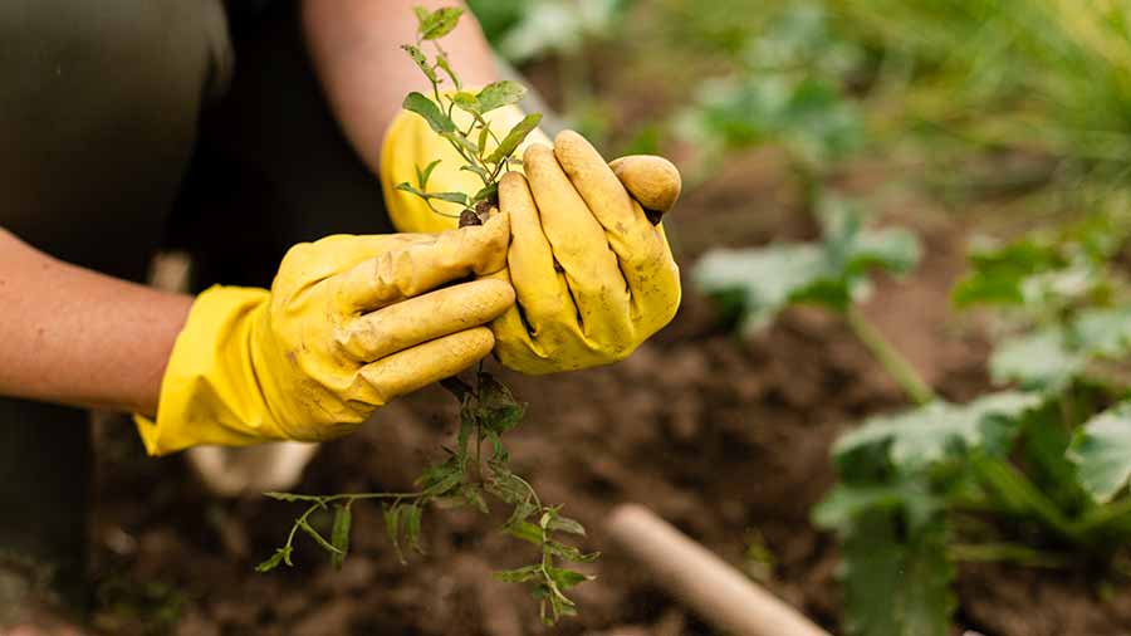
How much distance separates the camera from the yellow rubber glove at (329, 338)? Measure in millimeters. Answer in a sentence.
The distance between the lens and the yellow rubber glove at (329, 338) is 964 mm.
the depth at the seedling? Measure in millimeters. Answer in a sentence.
The range from the camera to the seedling is 1050 mm.
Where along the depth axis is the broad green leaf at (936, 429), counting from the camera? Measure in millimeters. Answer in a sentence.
From the lens, the broad green leaf at (936, 429) is about 1184 mm away.
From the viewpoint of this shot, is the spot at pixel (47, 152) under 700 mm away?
no
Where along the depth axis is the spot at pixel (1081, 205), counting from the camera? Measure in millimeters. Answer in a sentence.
Seen from the camera, the spot at pixel (1081, 205) lies at a depth of 1669 mm.
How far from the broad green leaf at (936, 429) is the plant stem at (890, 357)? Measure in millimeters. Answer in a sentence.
In the real scene, the plant stem at (890, 357) and the broad green leaf at (936, 429) are separated by 196 mm, point to point.
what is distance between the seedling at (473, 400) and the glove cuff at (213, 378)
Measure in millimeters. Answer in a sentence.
The distance separating the seedling at (473, 400) and the glove cuff at (213, 378) is roughly 146 mm.
